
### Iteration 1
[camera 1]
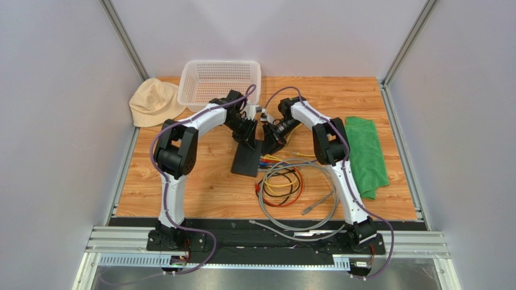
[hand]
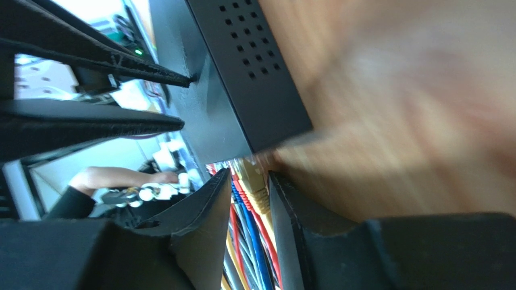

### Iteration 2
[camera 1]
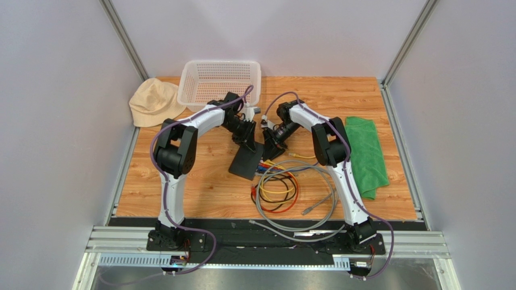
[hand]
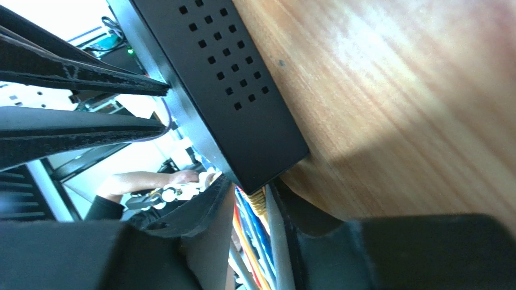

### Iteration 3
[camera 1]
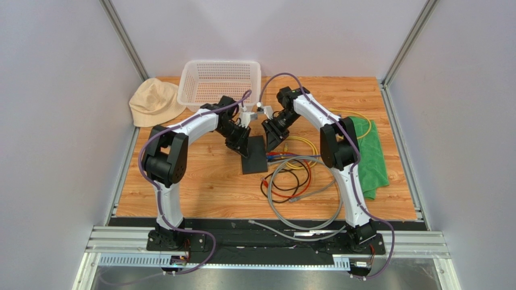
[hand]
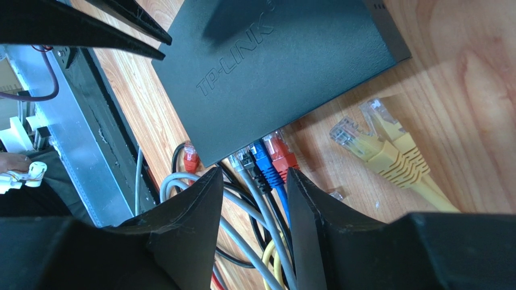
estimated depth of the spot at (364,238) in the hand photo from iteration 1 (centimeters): 3.2
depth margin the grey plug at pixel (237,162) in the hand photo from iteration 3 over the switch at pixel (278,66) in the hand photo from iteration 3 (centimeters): 6.1
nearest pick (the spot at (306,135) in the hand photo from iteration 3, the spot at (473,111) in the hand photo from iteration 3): spot at (473,111) in the hand photo from iteration 3
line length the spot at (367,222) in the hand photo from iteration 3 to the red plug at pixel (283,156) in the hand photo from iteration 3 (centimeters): 9.4
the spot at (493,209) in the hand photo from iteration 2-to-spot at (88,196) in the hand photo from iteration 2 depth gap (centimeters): 378.3
